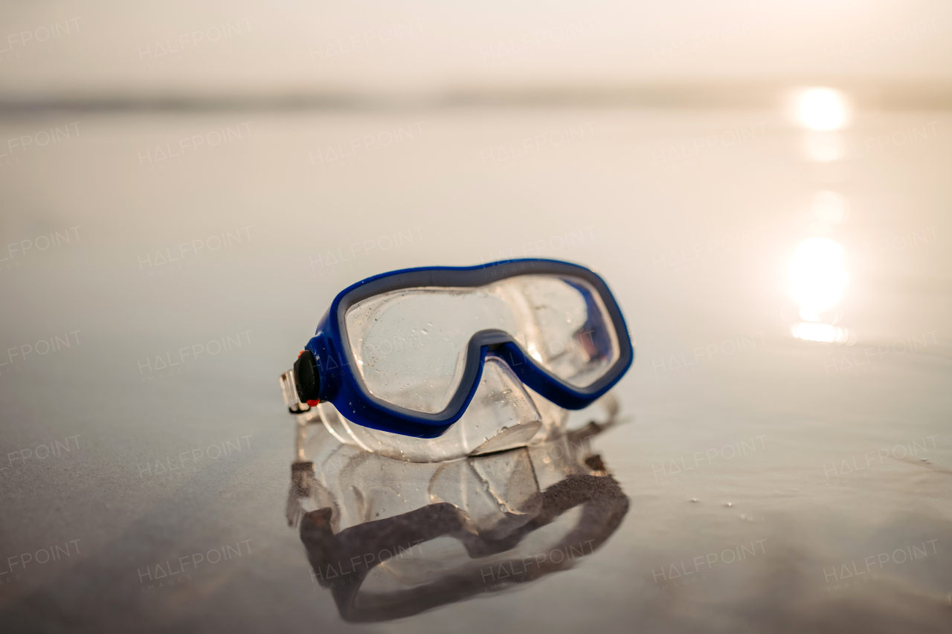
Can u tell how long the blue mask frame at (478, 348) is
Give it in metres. 0.153 m
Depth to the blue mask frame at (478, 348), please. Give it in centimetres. 46.0 cm
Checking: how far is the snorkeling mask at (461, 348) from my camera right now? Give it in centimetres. 46.8 cm
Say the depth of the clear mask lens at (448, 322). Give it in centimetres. 47.4 cm
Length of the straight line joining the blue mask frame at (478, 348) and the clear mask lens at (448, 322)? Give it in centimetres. 2.4 cm
